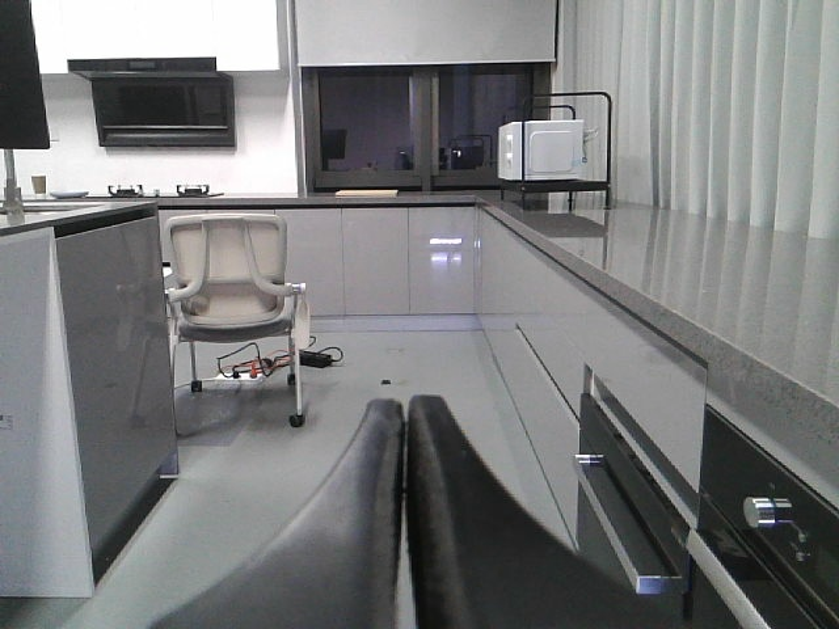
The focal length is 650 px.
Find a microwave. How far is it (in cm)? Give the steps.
Pixel: (548, 147)
Edge pixels: (500, 150), (582, 150)
Span in the image = 582 - 500 = 82 px
True span ≈ 37.2 cm
Distance from the camera = focal length · true span / span in the image = 650 · 37.2 / 82 = 294.9 cm
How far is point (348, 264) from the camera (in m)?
3.932
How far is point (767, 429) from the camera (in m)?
0.678
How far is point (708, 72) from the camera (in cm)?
226.2
